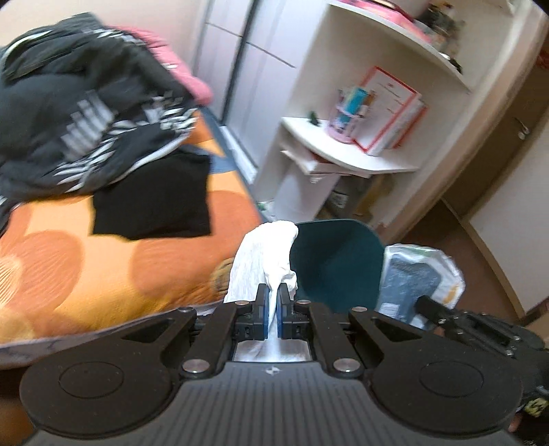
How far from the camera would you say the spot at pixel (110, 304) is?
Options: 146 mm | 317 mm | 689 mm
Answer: 317 mm
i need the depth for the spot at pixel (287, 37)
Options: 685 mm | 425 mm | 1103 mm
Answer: 685 mm
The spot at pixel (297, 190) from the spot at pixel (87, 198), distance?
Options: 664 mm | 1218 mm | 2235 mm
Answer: 664 mm
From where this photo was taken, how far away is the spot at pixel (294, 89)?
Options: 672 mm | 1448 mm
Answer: 672 mm
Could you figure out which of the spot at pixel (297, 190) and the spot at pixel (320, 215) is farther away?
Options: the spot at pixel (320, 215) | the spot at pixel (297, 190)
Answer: the spot at pixel (320, 215)
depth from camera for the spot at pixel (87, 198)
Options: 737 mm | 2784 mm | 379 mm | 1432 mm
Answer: 379 mm
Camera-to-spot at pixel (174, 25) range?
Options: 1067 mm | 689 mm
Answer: 1067 mm
